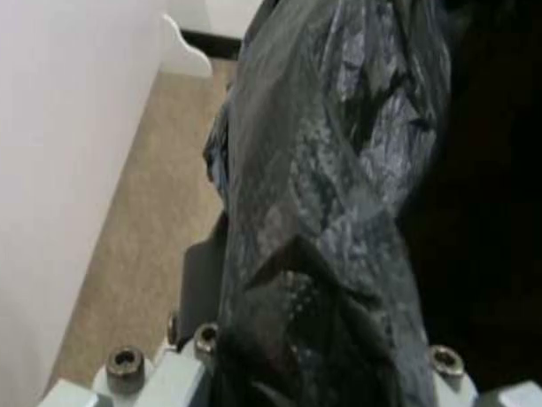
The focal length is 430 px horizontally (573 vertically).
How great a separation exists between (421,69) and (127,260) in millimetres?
568

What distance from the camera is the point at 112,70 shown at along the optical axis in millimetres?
634

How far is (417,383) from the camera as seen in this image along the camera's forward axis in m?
0.080

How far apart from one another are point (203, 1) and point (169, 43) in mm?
150

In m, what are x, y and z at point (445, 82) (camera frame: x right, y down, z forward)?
(0.047, -0.024, 0.126)

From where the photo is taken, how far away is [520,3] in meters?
0.167

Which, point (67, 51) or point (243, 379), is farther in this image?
point (67, 51)

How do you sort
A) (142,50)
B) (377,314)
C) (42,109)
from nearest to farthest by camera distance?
(377,314) < (42,109) < (142,50)

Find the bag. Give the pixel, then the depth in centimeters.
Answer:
(355,292), 8.2 centimeters

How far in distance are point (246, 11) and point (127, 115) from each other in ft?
1.700

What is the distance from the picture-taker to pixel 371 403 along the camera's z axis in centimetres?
8.2

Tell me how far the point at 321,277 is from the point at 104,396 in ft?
0.165

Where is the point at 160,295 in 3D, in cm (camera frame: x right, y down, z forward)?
(-15.5, 9.7, 59.2)

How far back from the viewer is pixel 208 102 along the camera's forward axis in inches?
39.74

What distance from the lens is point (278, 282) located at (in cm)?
8.5

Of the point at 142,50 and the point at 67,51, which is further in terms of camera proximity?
the point at 142,50

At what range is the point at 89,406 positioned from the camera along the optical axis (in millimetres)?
83

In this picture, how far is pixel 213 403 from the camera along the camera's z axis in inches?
3.64
